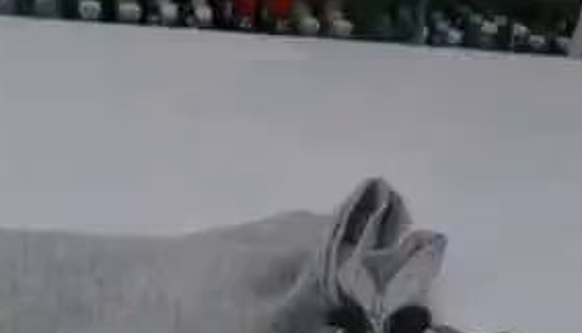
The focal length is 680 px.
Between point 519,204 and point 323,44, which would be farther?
point 323,44

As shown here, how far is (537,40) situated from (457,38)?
21.0cm

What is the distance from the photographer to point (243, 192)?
37.6 centimetres

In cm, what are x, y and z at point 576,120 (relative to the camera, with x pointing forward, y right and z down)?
(53.9, 23.4, -3.8)

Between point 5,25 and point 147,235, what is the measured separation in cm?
29.8

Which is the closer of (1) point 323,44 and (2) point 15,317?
(2) point 15,317

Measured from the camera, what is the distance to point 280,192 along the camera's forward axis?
38.1 cm

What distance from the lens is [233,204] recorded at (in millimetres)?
364

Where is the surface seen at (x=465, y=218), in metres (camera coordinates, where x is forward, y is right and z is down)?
(0.383, 0.100, 0.030)

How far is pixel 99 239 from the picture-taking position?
305mm

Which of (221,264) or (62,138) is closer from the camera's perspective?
(221,264)

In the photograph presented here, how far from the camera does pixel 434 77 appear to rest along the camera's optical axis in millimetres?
583

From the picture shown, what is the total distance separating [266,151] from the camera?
42.0cm

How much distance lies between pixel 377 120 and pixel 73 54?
22.9 centimetres

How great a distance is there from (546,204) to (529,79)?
239 mm

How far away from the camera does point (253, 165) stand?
403 mm

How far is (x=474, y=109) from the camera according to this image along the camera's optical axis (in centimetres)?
53.0

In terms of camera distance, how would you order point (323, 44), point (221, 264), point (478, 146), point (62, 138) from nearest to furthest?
point (221, 264) < point (62, 138) < point (478, 146) < point (323, 44)

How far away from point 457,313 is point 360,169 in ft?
0.427

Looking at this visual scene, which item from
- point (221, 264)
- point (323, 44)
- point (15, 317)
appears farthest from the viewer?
point (323, 44)

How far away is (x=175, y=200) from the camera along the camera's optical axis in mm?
359

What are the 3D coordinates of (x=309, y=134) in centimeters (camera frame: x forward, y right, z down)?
(44.9, 1.3, -2.1)

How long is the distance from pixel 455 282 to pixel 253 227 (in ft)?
0.335
